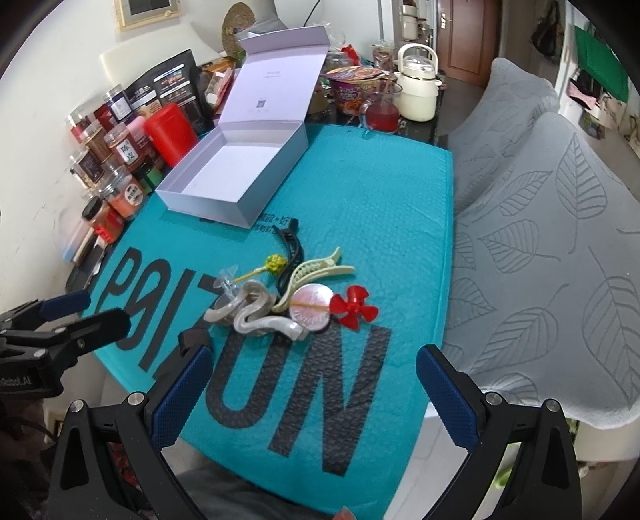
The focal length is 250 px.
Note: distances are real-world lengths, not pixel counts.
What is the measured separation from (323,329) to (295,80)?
0.47 metres

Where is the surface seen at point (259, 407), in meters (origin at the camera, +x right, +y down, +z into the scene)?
(-0.061, 0.149, 0.239)

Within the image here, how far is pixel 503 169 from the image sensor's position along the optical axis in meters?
0.44

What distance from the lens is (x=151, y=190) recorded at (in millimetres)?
479

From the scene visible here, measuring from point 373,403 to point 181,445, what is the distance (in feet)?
0.80

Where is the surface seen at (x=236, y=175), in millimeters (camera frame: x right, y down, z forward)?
(-152, -189, 433)

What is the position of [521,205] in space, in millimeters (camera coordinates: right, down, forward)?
(334, -110, 284)

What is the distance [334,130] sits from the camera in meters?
0.45

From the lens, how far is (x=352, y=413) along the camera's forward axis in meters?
0.22

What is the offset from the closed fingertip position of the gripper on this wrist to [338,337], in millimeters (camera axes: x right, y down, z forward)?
(25, 36, 140)

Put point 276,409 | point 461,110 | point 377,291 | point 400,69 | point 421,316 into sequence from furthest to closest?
point 461,110
point 400,69
point 377,291
point 421,316
point 276,409

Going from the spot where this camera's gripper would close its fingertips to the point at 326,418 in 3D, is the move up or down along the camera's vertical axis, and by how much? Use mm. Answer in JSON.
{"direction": "down", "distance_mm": 115}

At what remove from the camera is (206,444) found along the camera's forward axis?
0.22 m

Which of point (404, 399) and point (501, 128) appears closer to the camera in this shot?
point (404, 399)

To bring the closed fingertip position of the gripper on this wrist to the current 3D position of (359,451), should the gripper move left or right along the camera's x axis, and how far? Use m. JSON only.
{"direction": "right", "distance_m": 0.044}

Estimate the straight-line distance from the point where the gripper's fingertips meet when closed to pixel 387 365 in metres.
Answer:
0.15

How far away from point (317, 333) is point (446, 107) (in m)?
2.60

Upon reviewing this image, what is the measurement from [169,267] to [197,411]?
0.23 meters

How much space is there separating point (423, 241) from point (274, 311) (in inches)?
8.38

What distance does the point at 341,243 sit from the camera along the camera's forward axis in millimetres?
326

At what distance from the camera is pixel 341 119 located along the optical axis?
19.96 inches

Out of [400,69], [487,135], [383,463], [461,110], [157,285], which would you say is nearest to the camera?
[383,463]

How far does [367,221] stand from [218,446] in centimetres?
35.0

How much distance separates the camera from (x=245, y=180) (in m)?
0.42

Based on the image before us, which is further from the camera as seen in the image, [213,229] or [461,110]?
[461,110]

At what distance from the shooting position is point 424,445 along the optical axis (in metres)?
0.73

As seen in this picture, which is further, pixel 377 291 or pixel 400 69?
pixel 400 69
